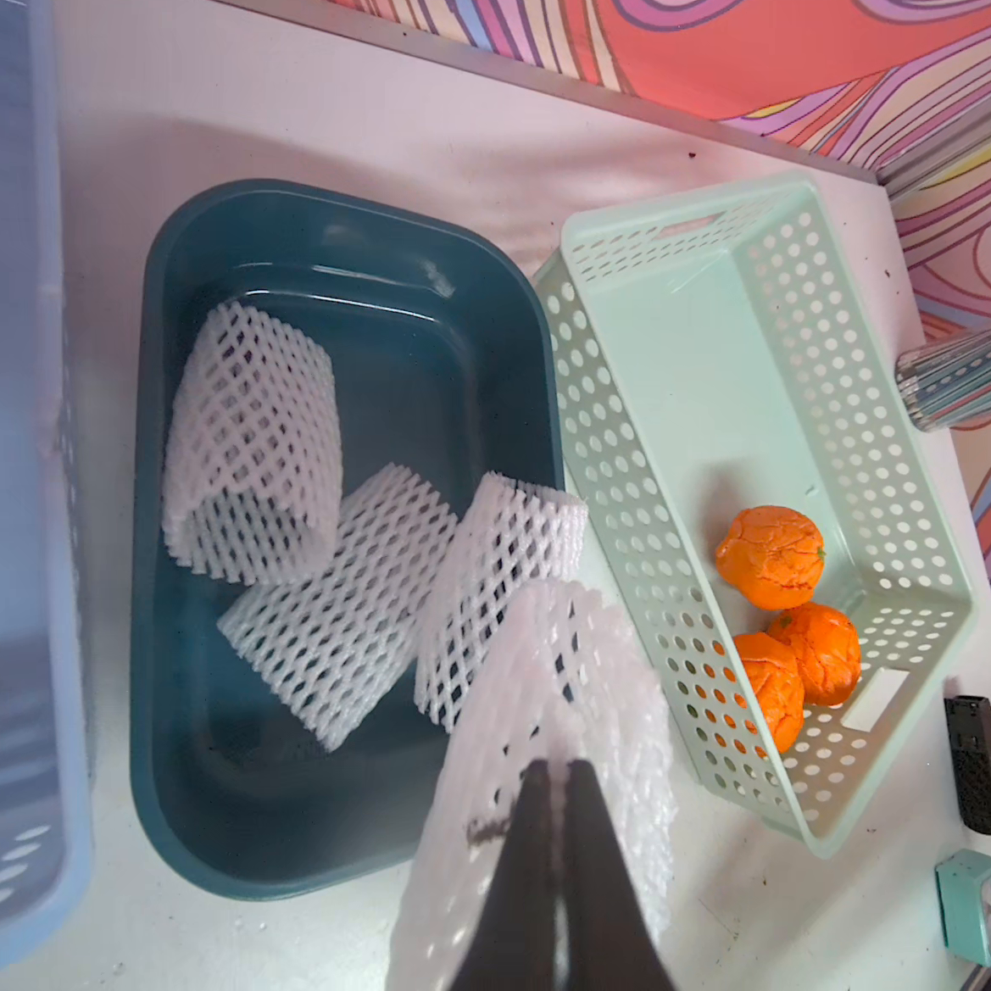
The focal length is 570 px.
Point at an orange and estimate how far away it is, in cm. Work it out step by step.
Position in the image: (769, 554)
Endpoints: (749, 599), (798, 512)
Size in the image = √((798 - 749)² + (599 - 512)²) = 100 px
Real size ≈ 6.1 cm
Distance from the camera = focal length · real size / size in the image = 570 · 6.1 / 100 = 34.8 cm
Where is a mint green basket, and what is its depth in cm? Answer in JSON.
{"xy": [730, 403], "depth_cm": 44.2}
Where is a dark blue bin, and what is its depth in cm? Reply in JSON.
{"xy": [266, 815], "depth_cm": 22.2}
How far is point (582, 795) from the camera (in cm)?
8.3
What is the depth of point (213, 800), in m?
0.216
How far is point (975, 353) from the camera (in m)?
0.529
